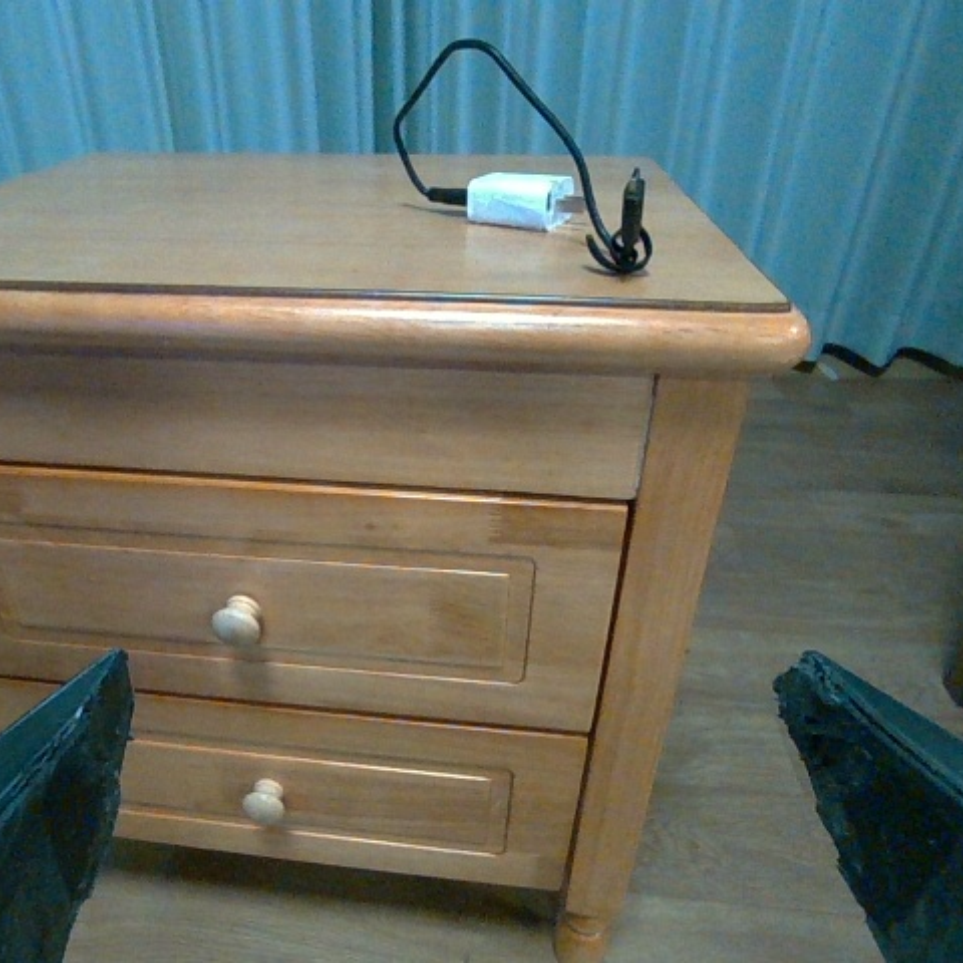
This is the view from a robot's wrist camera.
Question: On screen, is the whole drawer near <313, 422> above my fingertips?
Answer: Yes.

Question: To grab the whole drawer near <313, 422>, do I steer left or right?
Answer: Left.

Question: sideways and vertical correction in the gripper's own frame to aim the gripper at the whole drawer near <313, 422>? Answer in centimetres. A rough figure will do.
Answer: 4 cm left and 8 cm down.

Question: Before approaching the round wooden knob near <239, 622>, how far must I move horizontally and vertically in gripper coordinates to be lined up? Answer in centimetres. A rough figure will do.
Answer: 8 cm left and 18 cm down.

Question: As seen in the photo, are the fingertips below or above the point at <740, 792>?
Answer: Above.

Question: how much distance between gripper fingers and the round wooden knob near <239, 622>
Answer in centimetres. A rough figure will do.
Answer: 31 cm.

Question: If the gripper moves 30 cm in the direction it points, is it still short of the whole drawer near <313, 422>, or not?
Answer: No.

